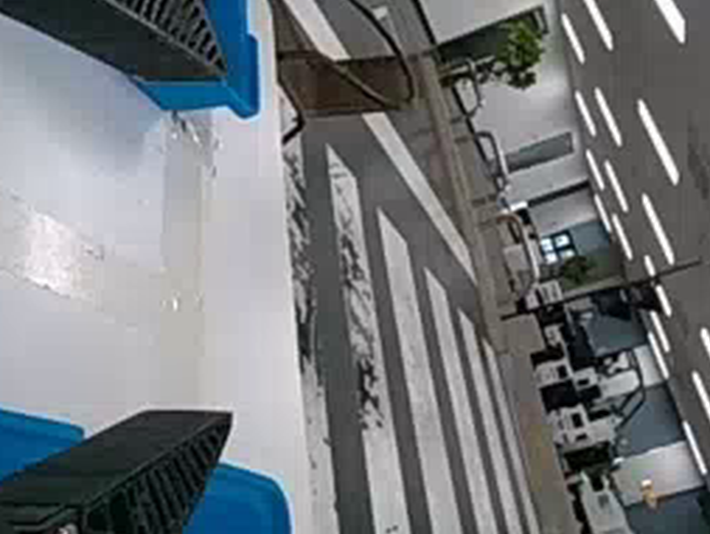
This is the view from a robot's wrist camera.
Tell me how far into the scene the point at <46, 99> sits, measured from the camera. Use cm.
44.2 cm

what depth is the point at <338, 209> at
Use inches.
132.4 in

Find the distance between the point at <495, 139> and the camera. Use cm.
850.3 cm

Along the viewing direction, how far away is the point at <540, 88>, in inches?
319.2 in

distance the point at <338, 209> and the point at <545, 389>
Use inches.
281.1 in

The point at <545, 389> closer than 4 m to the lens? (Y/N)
N

